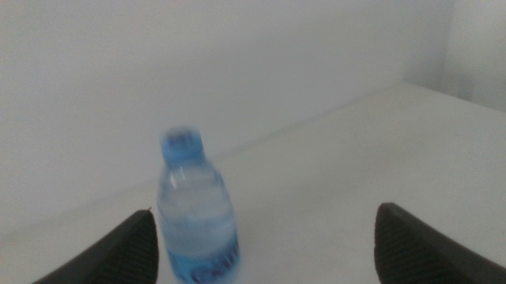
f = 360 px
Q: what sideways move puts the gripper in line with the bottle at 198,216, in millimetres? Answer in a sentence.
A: For the fingers to line up with the bottle at 198,216, the hand should shift 49 mm left.
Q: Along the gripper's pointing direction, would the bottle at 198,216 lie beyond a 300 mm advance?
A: Nope
